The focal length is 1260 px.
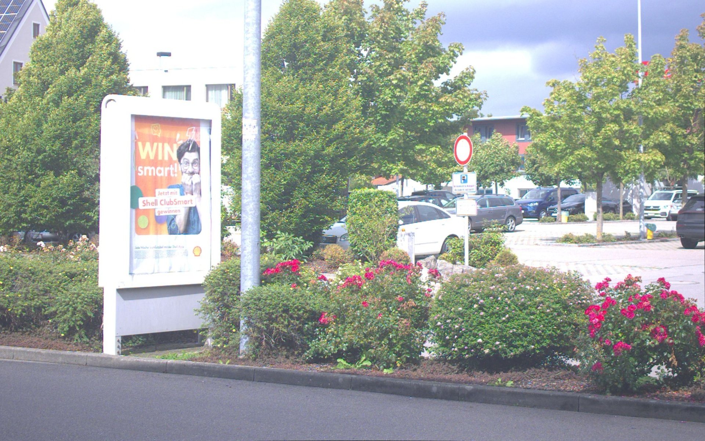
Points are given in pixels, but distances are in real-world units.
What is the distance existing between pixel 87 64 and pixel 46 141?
2.42 metres

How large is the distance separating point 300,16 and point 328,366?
53.2ft

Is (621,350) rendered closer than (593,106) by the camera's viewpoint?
Yes

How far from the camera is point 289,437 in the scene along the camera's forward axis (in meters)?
8.42

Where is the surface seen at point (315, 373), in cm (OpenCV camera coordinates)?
(-31, 137, 1103)

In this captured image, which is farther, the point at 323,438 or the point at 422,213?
the point at 422,213

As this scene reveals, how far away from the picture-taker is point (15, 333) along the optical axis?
13599 millimetres

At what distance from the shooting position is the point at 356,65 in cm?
2749

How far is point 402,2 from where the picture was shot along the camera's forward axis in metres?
32.9

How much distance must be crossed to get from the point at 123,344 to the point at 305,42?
1472 cm

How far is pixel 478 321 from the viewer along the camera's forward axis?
10.3 meters

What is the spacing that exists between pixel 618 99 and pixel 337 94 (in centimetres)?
1439

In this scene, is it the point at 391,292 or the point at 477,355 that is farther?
the point at 391,292

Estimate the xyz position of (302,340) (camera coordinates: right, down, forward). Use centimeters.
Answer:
(-45, 114, 1170)

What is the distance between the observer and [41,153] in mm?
32494

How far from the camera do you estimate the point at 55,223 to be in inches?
1320

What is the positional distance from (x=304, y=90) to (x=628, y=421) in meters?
18.4

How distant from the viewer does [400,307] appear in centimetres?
1093

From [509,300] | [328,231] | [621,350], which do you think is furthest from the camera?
[328,231]

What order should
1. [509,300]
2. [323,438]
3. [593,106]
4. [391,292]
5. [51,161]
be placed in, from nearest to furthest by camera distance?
[323,438] → [509,300] → [391,292] → [51,161] → [593,106]

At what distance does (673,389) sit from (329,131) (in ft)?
57.6

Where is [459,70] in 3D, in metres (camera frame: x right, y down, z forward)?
(2.74, -3.62, 31.54)

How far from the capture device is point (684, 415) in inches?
348
